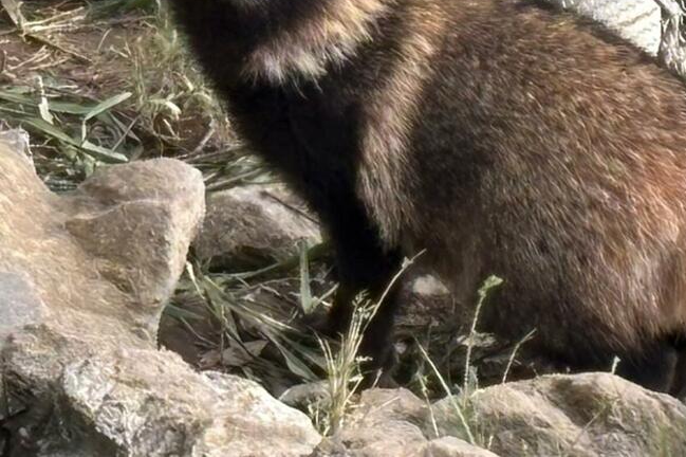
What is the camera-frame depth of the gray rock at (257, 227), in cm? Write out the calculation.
Edges: (192, 253), (319, 225)
Real size across the line of sight ≈ 10.1 cm
Size in the image = sqrt((319 - 192)^2 + (253 - 225)^2) = 130 px
Focal length ≈ 6120 px
Distance = focal length * real size / size in the image = 6120 * 10.1 / 130 = 475.5 cm
